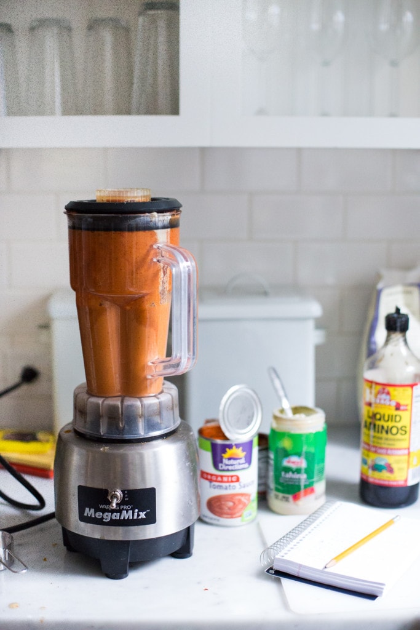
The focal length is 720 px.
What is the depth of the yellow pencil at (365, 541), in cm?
83.3
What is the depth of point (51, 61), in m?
0.934
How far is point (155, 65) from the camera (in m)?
0.935
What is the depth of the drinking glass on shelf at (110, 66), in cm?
93.5
